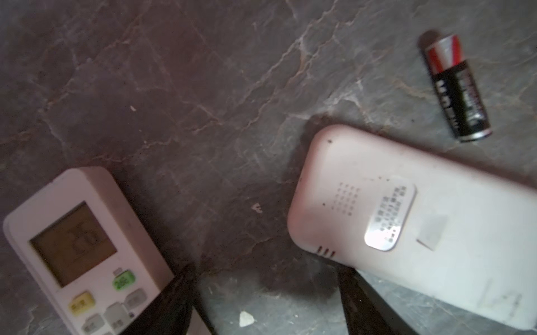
To point right at the loose battery, the image-frame shift for the gripper is up.
To point right at the display remote, the image-frame shift for the gripper is up.
The loose battery lies to the gripper's right.
Measured sideways from the fingers, the position of the display remote is nine centimetres left.
